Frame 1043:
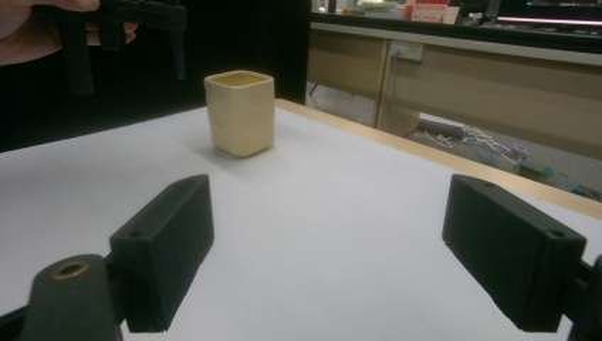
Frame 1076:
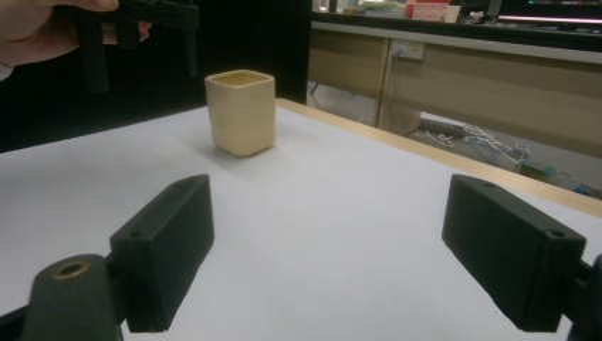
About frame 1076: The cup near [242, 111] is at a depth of 41.7 cm.
